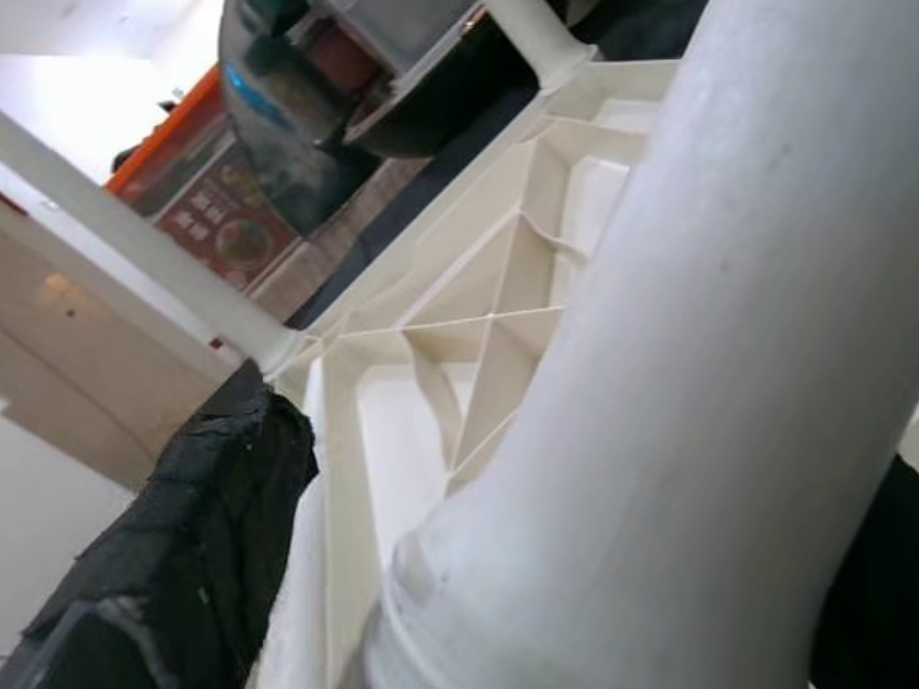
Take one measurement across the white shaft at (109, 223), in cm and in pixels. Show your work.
True size ≈ 3.0 cm
Edge pixels: (99, 236), (124, 204)
Size in pixels = √((124 - 99)² + (236 - 204)²) = 41 px
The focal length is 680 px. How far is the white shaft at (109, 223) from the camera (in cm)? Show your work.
Distance from the camera = focal length · true size / size in pixels = 680 · 3.0 / 41 = 49.8 cm
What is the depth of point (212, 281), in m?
0.537
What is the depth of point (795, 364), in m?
0.060
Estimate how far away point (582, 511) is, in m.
0.061
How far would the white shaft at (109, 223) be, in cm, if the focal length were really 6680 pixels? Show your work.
Distance from the camera = focal length · true size / size in pixels = 6680 · 3.0 / 41 = 488.8 cm
